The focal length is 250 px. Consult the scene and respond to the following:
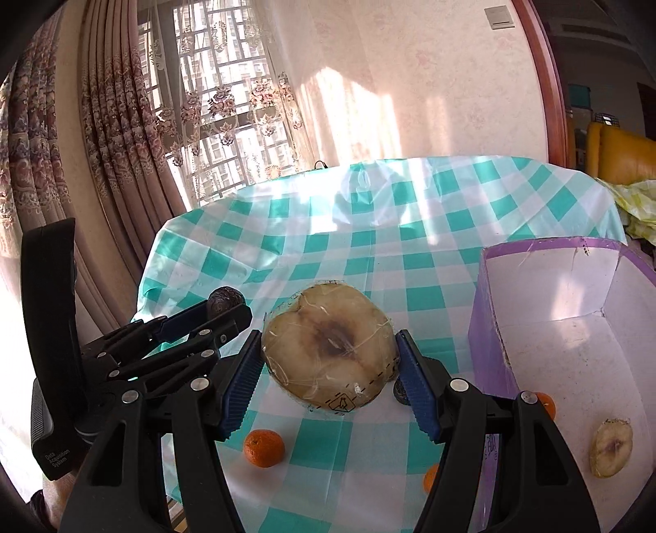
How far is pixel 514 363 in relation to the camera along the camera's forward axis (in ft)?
0.710

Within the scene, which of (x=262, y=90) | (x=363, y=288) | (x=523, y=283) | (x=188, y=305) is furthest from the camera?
(x=262, y=90)

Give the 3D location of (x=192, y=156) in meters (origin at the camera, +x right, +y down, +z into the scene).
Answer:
(-0.679, -0.570, 1.019)

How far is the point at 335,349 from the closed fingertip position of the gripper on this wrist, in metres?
0.023

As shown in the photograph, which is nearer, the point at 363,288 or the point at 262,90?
the point at 363,288

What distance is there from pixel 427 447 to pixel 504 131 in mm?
872

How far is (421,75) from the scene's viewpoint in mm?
711

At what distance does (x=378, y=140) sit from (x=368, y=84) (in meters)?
0.290

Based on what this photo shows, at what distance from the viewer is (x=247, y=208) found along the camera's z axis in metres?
0.666

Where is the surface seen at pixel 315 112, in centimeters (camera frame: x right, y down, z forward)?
(-7.0, -78.7, 106.2)

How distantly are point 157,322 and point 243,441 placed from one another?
0.165 m

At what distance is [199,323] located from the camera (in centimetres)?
18.2

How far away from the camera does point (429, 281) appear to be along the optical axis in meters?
0.392

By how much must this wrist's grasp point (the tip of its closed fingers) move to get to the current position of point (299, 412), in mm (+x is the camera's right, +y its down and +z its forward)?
(-35, 118, 117)

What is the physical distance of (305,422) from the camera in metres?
0.233

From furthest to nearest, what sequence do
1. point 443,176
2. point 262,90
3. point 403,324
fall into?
point 262,90 → point 443,176 → point 403,324

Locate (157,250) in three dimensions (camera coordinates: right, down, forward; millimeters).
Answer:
(-364, -47, 443)

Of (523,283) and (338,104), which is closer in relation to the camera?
(523,283)

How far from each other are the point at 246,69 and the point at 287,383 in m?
1.543

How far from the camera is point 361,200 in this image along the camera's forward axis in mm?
612

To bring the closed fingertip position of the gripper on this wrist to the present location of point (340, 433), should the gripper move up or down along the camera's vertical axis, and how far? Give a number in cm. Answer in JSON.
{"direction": "down", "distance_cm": 12.4}

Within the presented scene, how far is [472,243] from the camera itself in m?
0.447

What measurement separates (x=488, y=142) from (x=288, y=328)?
0.908 meters

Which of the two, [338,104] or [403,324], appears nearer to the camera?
[403,324]

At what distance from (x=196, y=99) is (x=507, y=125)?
131.0cm

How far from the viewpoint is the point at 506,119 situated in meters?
0.544

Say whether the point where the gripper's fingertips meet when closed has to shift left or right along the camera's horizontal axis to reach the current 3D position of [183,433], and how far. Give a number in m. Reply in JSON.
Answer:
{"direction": "left", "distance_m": 0.041}
